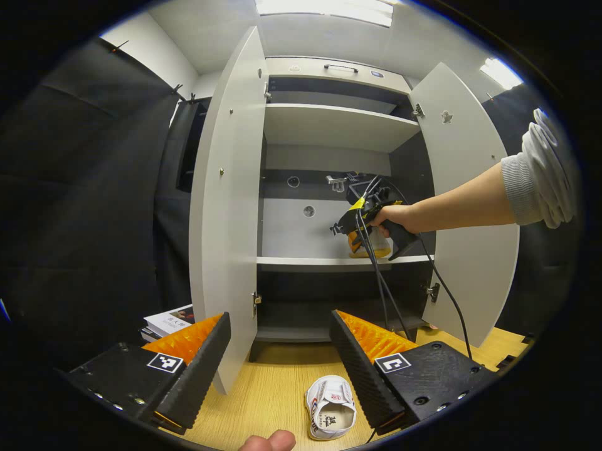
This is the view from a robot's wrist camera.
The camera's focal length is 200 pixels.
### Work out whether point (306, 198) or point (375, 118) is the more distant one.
point (306, 198)

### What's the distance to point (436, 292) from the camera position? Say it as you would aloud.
thirty-eight centimetres

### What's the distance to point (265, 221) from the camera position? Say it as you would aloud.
sixty-three centimetres

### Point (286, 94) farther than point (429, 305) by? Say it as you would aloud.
sixteen centimetres

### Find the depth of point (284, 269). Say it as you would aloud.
sixty-one centimetres

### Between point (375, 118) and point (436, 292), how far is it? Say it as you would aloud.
fifty-four centimetres

